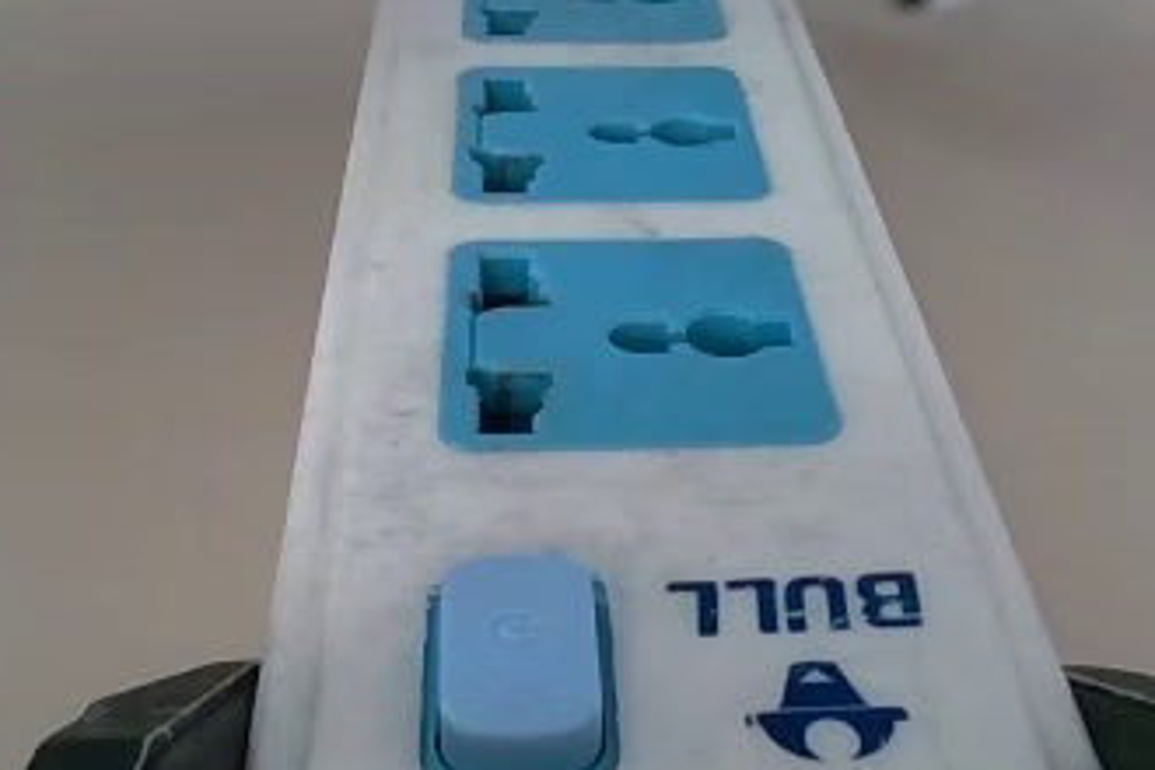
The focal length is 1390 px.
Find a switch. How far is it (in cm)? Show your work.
Position in the image: (516, 701)
Endpoints: (432, 670), (603, 670)
Size in pixels = 603 - 432 = 171 px
Actual size ≈ 1.0 cm
Distance from the camera = focal length * actual size / size in pixels = 1390 * 1.0 / 171 = 8.1 cm
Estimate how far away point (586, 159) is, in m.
0.138
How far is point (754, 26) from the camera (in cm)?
16.7
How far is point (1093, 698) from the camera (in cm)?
8.9
